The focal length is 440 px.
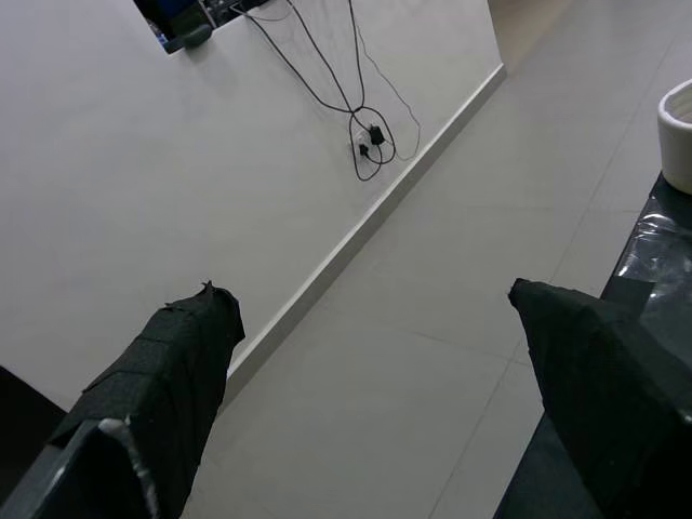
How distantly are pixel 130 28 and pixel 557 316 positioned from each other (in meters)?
1.16

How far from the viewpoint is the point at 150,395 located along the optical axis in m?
0.06

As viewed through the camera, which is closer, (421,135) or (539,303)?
(539,303)

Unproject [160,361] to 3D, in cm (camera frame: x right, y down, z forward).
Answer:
(-3.0, 1.6, 6.9)

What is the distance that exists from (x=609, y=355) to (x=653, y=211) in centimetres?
24.1

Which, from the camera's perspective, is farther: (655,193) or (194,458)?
(655,193)

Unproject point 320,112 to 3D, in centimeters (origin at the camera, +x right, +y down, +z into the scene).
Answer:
(-9.2, -44.9, 135.8)

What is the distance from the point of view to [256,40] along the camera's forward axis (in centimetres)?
118.9

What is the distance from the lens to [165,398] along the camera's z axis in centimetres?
6.7

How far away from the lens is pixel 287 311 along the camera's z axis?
51.94 inches

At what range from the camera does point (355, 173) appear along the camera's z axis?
4.854ft

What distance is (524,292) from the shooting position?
4.01 inches

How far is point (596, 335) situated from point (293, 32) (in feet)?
4.51

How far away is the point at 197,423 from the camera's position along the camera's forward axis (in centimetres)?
7.8

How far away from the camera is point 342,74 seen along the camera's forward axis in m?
1.40

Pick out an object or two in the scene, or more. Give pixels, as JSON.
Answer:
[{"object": "pale floor", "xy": [433, 325]}]

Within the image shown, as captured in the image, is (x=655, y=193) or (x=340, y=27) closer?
(x=655, y=193)

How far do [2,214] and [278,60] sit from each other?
0.77 metres
